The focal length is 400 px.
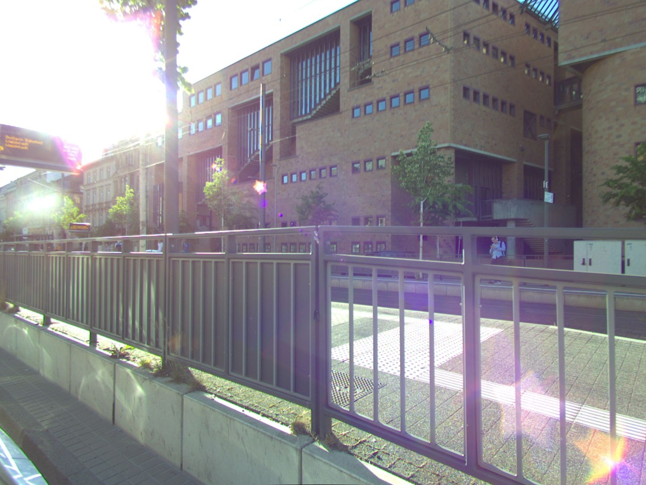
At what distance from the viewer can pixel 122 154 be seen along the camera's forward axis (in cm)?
6087

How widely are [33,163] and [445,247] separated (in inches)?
956

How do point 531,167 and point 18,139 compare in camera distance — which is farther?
point 531,167

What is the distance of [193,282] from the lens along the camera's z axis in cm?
1752

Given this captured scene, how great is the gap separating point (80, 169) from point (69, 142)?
2.09 ft

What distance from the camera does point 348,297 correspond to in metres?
11.8

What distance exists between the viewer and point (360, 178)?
32344mm

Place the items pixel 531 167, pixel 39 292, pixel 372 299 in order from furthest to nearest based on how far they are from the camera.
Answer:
pixel 531 167 → pixel 372 299 → pixel 39 292

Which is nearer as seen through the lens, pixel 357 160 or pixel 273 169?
pixel 357 160

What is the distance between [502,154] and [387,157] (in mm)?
9012

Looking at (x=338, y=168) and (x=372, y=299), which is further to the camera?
(x=338, y=168)

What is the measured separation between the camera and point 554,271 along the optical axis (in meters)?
12.7

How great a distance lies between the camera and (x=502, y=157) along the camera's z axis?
31.2 m

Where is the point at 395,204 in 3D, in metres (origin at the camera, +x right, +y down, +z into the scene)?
(5.57, -2.81, 30.93)

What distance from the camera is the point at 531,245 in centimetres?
3323

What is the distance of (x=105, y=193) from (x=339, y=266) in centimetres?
6089

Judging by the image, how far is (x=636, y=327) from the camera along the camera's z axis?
712 cm

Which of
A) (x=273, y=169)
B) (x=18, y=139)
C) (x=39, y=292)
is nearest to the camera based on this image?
(x=39, y=292)

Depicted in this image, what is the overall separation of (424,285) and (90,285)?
1006cm

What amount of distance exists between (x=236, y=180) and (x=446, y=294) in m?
36.9

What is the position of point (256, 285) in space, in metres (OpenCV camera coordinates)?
(-2.63, 1.69, 16.10)

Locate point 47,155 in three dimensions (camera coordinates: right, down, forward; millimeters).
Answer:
(-5998, -1844, 8714)

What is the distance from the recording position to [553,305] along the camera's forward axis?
9736 millimetres
